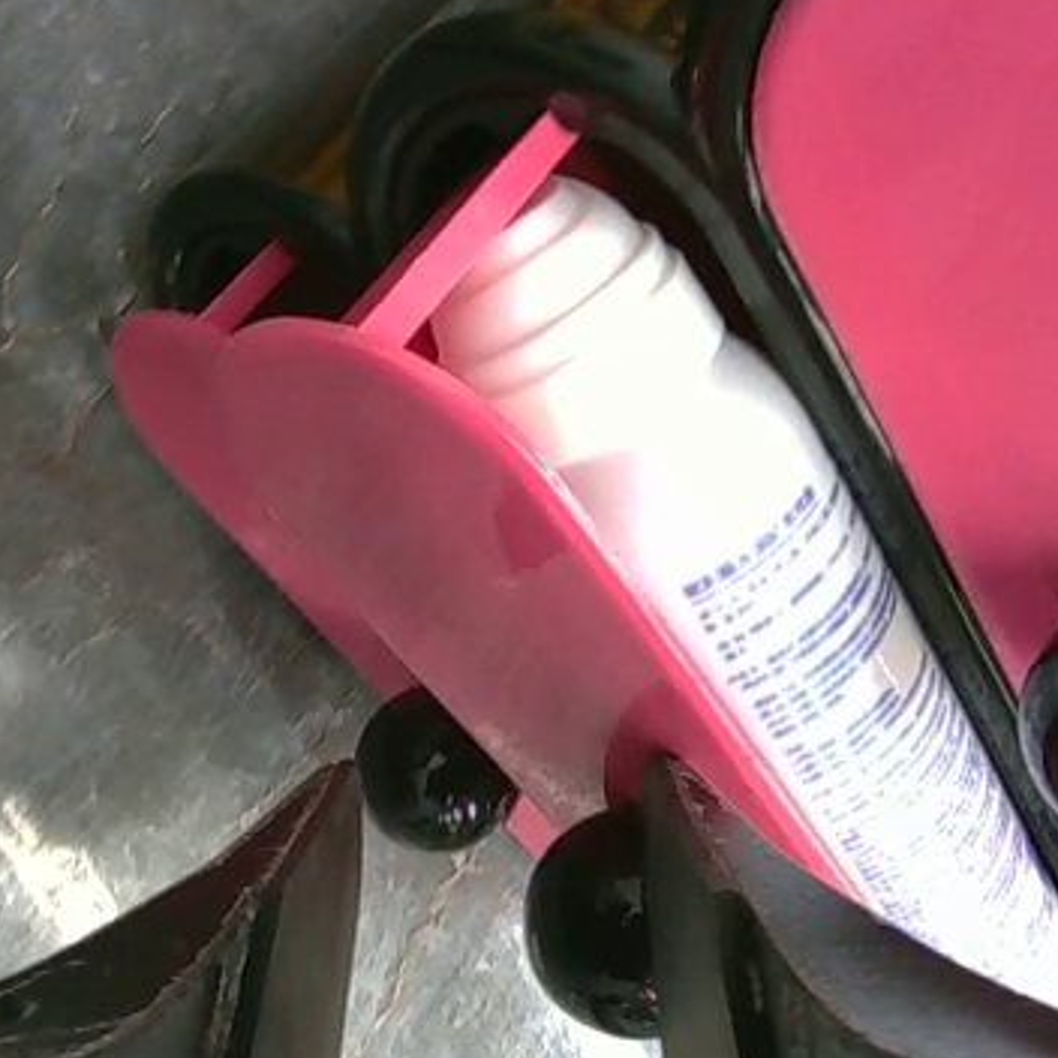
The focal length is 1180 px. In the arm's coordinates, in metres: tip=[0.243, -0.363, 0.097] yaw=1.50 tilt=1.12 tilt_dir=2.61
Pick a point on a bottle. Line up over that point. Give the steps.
Bottle: at (581, 326)
Spot straight below the gripper: (178, 770)
Offset right in the image ≈ -0.010 m, ignoring height (the point only appears right of the landing spot because of the viewpoint)
Offset up in the image ≈ 0.051 m
Image right, in the arm's axes = (cos(yaw), sin(yaw)) = (cos(1.50), sin(1.50)) = (0.071, 0.997)
Image up, in the arm's axes = (-sin(yaw), cos(yaw)) = (-0.997, 0.071)
Move = offset right · image right + offset up · image up = -0.010 · (0.071, 0.997) + 0.051 · (-0.997, 0.071) = (-0.052, -0.006) m
Goal = tip + move = (0.243, -0.363) + (-0.052, -0.006) = (0.191, -0.369) m
Distance to move = √((-0.052)² + (-0.006)²) = 0.052 m
Lined up already (within 0.02 m)? 0.052 ≥ 0.02, so no
